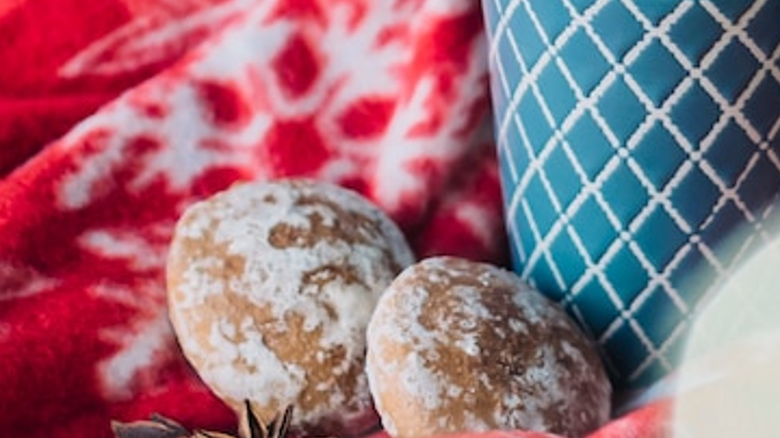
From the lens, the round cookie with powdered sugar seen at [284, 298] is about 17 inches away.
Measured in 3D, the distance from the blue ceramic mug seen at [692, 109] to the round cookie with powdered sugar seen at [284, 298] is 4 inches.
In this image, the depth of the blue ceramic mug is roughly 17 inches.
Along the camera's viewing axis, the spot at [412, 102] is 19 inches out.
